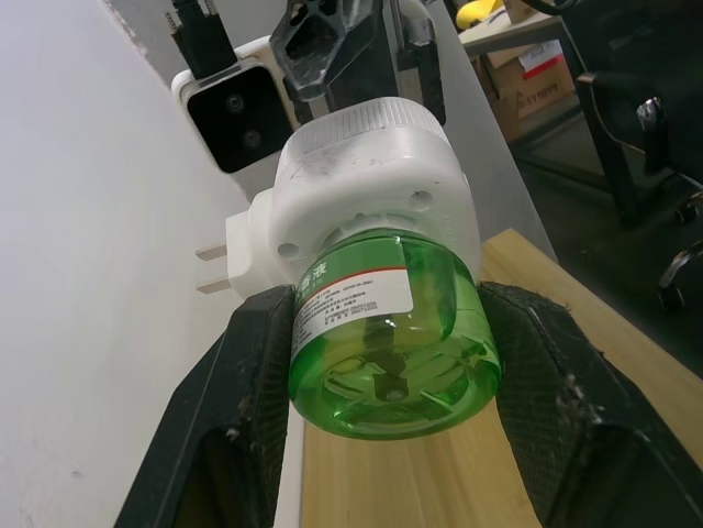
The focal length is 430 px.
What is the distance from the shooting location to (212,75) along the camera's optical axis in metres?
0.17

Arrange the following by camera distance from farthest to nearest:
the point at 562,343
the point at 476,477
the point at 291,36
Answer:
the point at 476,477
the point at 291,36
the point at 562,343

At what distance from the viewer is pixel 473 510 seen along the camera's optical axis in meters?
0.28

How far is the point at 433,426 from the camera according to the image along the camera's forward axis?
90mm

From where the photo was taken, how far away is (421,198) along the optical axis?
4.09 inches

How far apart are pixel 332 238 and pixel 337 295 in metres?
0.03

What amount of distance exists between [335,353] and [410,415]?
0.02m

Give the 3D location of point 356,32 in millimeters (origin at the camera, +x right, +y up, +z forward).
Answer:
(3, 55, 104)

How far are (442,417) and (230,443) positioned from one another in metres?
0.05

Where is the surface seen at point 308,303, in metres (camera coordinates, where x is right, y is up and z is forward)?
(-0.008, -0.008, 0.087)

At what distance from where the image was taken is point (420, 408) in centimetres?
8.7

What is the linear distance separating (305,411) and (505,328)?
0.04 m

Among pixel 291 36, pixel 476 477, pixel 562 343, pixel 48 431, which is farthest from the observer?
pixel 476 477

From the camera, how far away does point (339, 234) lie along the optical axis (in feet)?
0.35

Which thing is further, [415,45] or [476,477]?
[476,477]

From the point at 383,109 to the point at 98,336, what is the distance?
0.754 ft

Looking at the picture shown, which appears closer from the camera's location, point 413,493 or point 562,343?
point 562,343

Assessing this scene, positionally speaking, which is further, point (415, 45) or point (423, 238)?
point (415, 45)

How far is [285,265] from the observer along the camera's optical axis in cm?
11.4

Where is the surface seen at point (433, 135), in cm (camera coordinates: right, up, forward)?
(2.2, 3.2, 10.8)

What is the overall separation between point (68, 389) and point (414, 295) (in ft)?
0.72

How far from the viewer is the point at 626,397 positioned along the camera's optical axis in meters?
0.06

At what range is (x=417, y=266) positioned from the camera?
0.08 meters
